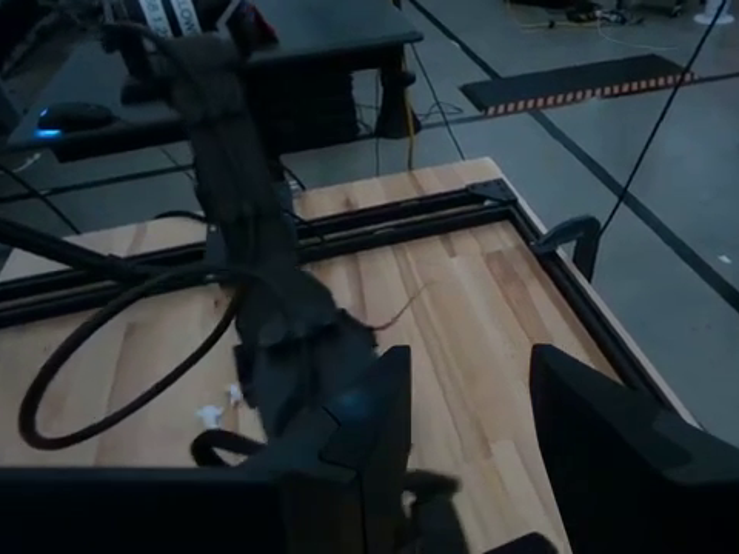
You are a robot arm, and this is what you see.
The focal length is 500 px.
1. Estimate the distance that separates the surface at (333, 265) and the surface at (508, 128).
7.9 feet
2. Depth reading at the surface at (715, 174)?
7.3 feet
3. Judging from the image, how far is the surface at (730, 154) from the surface at (727, 303)?
3.8 feet
